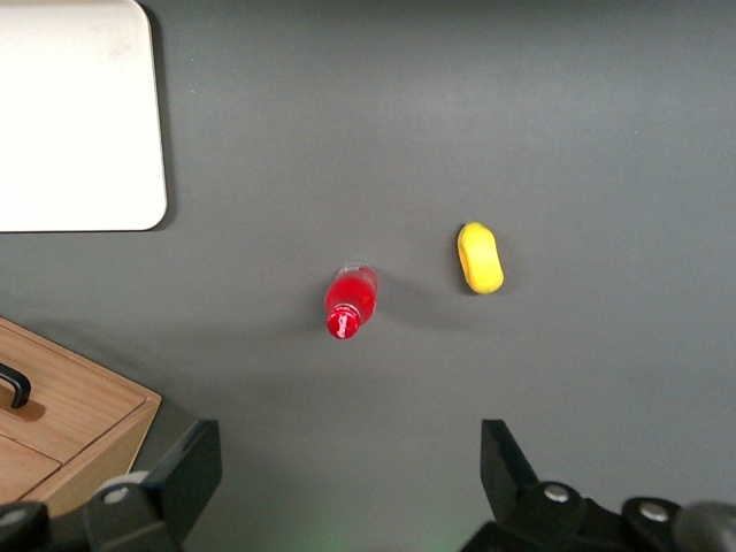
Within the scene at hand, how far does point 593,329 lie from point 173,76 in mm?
612

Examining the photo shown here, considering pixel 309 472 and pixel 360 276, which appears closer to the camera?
pixel 360 276

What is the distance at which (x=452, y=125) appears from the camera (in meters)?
0.53

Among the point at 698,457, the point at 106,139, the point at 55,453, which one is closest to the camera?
the point at 55,453

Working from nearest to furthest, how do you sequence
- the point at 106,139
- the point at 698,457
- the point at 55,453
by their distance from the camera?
1. the point at 55,453
2. the point at 106,139
3. the point at 698,457

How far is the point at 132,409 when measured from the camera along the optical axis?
0.54 metres

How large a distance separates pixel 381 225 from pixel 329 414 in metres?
0.26

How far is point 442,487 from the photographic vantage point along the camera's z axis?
61.2 centimetres

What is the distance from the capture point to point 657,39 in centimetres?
51.5

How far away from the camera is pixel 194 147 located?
539 mm

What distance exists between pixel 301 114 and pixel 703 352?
60.0 centimetres

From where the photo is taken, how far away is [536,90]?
0.53 m

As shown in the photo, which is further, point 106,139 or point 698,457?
point 698,457

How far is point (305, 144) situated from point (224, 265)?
0.18 meters

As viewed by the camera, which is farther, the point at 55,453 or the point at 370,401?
the point at 370,401

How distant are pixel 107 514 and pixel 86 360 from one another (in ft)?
1.93

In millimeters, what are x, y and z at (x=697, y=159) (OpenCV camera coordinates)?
(397, -144, 537)

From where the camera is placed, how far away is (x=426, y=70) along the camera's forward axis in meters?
0.52

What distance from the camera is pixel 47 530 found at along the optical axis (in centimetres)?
9.3

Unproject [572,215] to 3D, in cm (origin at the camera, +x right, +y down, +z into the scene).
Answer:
(24.8, -7.6, 55.0)

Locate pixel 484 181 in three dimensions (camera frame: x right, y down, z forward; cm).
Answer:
(13.7, -11.7, 54.3)

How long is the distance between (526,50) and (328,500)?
63.7 centimetres

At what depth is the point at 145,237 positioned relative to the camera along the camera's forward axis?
55.8cm
